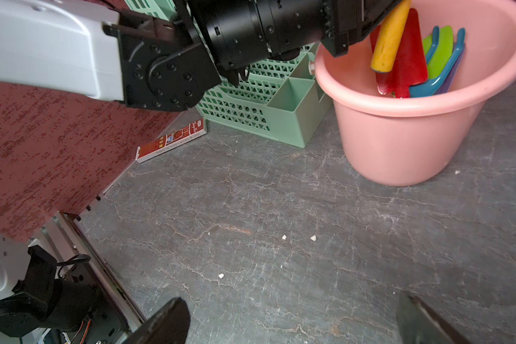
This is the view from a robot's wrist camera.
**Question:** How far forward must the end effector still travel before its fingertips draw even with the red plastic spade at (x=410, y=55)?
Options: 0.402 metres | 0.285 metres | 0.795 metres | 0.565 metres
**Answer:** 0.285 metres

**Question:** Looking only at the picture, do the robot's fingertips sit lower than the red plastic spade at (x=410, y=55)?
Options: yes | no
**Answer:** yes

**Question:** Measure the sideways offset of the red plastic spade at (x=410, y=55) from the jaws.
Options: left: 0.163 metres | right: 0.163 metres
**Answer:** right: 0.163 metres

